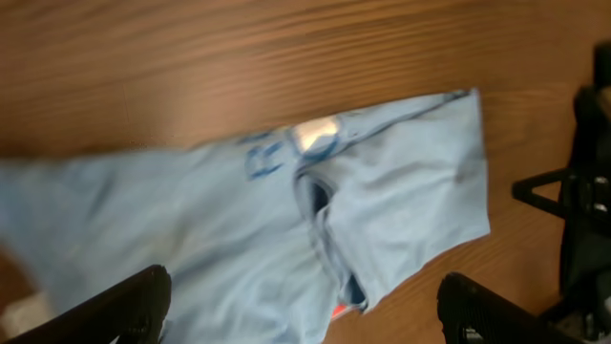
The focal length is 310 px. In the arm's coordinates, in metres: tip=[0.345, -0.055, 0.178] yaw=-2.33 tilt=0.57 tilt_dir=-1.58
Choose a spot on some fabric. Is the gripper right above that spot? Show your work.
Fabric: at (289, 218)
Where the gripper would land: (214, 199)
Offset right in the image ≈ 0.070 m
Offset up in the image ≈ -0.024 m
Image right, in the arm's axes = (cos(yaw), sin(yaw)) = (cos(-2.33), sin(-2.33)) = (-0.688, -0.725)
Image up, in the arm's axes = (-sin(yaw), cos(yaw)) = (0.725, -0.688)
Move = offset right × image right + offset up × image up = 0.070 × (-0.688, -0.725) + (-0.024) × (0.725, -0.688) = (-0.066, -0.034) m
Goal = tip + move = (0.345, -0.055) + (-0.066, -0.034) = (0.279, -0.089) m
Distance to move = √((-0.066)² + (-0.034)²) = 0.074 m
Lined up (within 0.02 m)? 0.074 ≥ 0.02, so no
